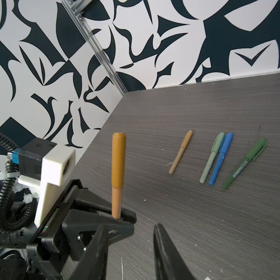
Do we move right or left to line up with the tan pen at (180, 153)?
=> right
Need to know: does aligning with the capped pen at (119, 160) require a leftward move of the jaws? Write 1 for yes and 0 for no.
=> 1
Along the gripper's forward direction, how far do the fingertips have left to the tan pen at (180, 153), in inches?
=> 12.3
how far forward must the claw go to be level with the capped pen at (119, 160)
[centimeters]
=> 6.2
